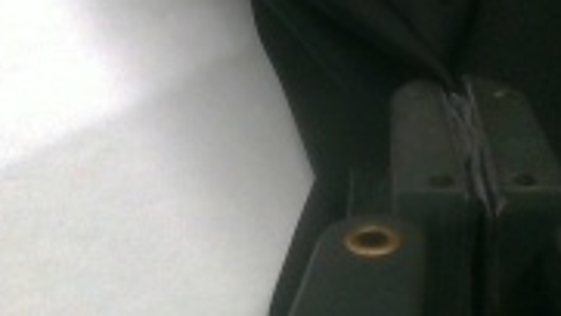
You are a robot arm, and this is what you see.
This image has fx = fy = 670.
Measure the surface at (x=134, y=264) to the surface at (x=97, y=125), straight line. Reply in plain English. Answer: The surface at (x=134, y=264) and the surface at (x=97, y=125) sit about 28 mm from each other.
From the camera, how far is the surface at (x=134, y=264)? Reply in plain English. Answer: The distance between the lens and the surface at (x=134, y=264) is 131 mm.
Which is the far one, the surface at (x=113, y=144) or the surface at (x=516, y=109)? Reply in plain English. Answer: Measured from the camera, the farther of the surface at (x=113, y=144) and the surface at (x=516, y=109) is the surface at (x=113, y=144).
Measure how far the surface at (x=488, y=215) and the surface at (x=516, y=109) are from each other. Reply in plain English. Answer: Going straight from the surface at (x=488, y=215) to the surface at (x=516, y=109) covers 21 mm.
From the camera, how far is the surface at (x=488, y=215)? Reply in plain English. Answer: Measured from the camera, the surface at (x=488, y=215) is 77 mm away.
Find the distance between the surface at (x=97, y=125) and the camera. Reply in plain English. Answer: Relative to the camera, the surface at (x=97, y=125) sits at a depth of 138 mm.
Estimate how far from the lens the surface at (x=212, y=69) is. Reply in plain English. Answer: The surface at (x=212, y=69) lies at roughly 148 mm from the camera.
